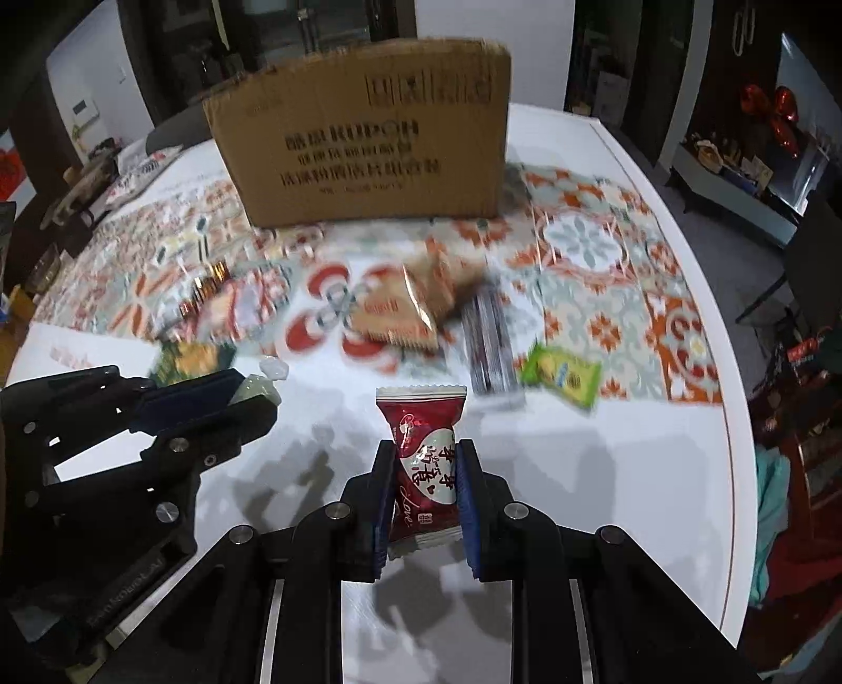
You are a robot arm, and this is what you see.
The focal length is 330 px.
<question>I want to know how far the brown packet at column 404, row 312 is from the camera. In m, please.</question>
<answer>The depth is 0.181 m.</answer>
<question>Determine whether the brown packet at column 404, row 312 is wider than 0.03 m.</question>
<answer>yes</answer>
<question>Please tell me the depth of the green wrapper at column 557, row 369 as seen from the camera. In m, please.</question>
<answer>The depth is 0.178 m.</answer>
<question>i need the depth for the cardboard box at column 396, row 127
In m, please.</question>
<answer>The camera is 0.186 m from the cardboard box at column 396, row 127.</answer>
